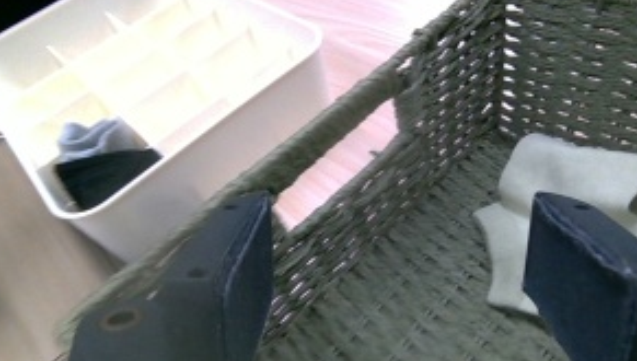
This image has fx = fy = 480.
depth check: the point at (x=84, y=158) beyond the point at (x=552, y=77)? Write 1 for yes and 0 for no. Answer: 1
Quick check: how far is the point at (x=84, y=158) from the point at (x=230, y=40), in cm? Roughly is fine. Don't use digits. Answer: Sixteen centimetres.
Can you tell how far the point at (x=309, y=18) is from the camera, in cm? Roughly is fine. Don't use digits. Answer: Forty-nine centimetres.
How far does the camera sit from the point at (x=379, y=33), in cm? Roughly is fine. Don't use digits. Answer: Forty-four centimetres.
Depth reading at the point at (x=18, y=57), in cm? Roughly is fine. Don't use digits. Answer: Forty-six centimetres.
